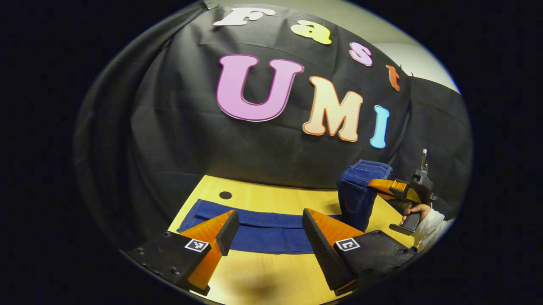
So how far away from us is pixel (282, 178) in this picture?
651 millimetres
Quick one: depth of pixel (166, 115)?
436 millimetres
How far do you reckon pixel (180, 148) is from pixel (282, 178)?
516 millimetres
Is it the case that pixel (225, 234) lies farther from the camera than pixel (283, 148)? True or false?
False
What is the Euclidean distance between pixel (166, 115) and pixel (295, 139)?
581 millimetres
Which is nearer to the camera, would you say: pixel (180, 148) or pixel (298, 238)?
Pixel (298, 238)
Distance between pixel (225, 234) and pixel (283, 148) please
493 millimetres
